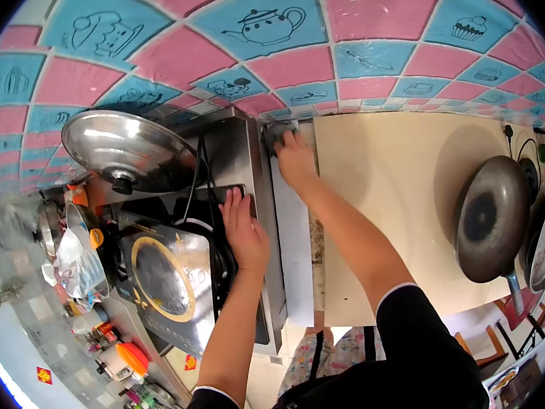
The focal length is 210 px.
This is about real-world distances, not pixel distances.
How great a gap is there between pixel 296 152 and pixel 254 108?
0.122m

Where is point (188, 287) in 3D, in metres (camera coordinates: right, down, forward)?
(-0.160, 0.158, 0.356)

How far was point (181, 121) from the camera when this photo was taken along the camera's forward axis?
362 millimetres

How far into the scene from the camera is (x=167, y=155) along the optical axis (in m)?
0.301

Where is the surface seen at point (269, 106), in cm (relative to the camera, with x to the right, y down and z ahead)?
(-0.5, -18.8, 37.2)

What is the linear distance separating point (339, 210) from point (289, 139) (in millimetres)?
201

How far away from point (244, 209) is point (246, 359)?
27.2 centimetres

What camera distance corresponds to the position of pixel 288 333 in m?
1.406

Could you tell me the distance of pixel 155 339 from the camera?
0.802 m

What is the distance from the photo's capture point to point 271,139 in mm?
477

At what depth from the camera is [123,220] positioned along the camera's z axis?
37.7 centimetres

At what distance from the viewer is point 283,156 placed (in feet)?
1.381

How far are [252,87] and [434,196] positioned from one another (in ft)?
1.576

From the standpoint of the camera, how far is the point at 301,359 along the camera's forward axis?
53.2 cm

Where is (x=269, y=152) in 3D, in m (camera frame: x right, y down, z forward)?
(-0.007, -0.132, 0.518)

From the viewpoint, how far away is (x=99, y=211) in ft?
2.183
